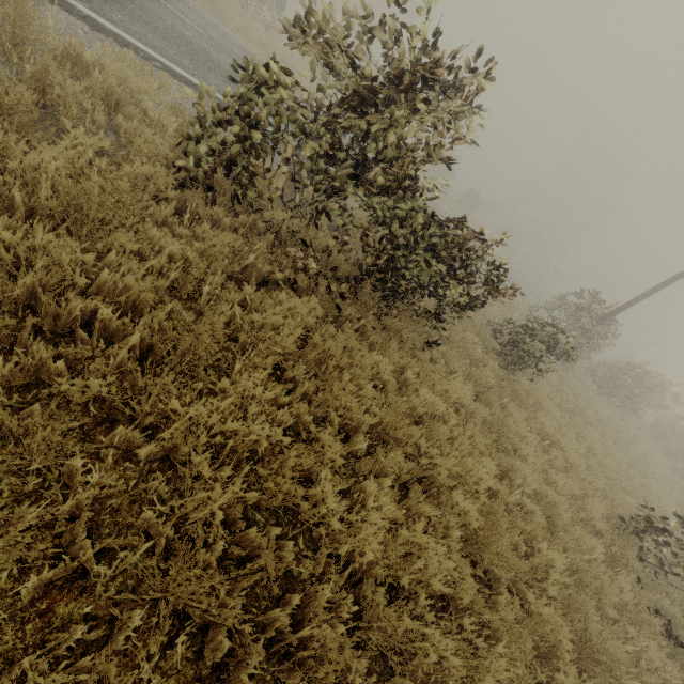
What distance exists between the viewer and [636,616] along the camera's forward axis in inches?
219

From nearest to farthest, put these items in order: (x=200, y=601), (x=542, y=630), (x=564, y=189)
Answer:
(x=200, y=601) < (x=542, y=630) < (x=564, y=189)

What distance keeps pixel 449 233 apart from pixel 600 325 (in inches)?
553

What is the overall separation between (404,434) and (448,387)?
5.05 feet

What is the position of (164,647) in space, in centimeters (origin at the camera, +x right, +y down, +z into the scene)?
(-107, 184, 206)

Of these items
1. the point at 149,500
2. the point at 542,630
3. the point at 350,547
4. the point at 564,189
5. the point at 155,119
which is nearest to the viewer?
the point at 149,500

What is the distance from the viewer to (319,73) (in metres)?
21.1

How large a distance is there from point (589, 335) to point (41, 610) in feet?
60.7

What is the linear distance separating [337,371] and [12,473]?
8.94 ft

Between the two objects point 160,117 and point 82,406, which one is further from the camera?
point 160,117

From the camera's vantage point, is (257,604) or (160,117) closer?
(257,604)

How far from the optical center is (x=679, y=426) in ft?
74.6

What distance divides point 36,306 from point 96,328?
59 centimetres

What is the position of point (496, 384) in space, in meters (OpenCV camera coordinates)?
(3.72, 1.02, 8.24)

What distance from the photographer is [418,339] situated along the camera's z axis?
652 cm

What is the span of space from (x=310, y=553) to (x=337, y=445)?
3.04ft

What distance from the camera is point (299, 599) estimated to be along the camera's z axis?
2.56 meters

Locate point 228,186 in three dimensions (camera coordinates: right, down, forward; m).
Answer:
(-1.67, -2.29, 5.03)

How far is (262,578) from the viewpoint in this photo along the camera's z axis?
2646 millimetres

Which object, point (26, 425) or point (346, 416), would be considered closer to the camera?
point (26, 425)

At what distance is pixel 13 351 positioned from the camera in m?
2.39

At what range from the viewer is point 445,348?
735 centimetres
